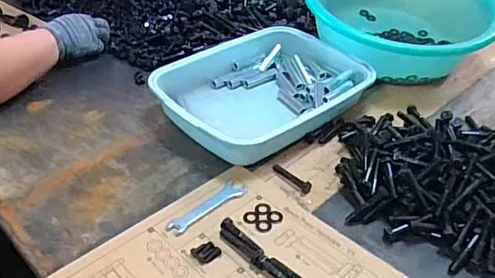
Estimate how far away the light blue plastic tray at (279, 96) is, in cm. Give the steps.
Opposite edges: (183, 132), (362, 61)
Physical span across the line of sight ≈ 30.3 cm
Span in the image = √((362 − 183)² + (132 − 61)²) = 193 px
Focal length ≈ 480 px
Distance = focal length × physical span / span in the image = 480 × 30.3 / 193 = 75.4 cm
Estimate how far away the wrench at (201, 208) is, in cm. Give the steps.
Opposite edges: (169, 230), (243, 185)
Physical span across the line of sight ≈ 10.6 cm
Span in the image = √((243 − 169)² + (230 − 185)²) = 87 px
Distance = focal length × physical span / span in the image = 480 × 10.6 / 87 = 58.5 cm
